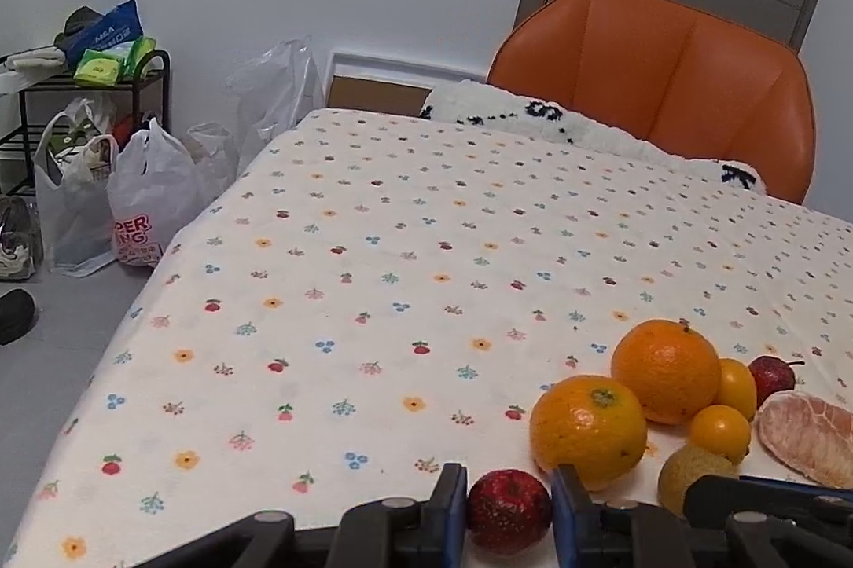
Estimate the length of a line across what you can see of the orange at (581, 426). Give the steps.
Real size ≈ 3.8 cm
Edge pixels: (534, 406), (643, 453)
Size in the image = √((643 - 534)² + (453 - 406)²) = 119 px
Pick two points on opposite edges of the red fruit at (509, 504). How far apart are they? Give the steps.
Real size ≈ 2.3 cm
Edge pixels: (509, 469), (509, 555)
Size in the image = 555 - 469 = 86 px
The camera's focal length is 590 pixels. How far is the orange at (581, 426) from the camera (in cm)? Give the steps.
Depth = focal length · real size / size in the image = 590 · 3.8 / 119 = 18.8 cm
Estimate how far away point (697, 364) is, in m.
0.216
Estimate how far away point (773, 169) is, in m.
0.717
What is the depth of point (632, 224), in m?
0.386
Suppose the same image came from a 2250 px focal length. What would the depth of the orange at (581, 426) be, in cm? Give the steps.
Depth = focal length · real size / size in the image = 2250 · 3.8 / 119 = 71.8 cm
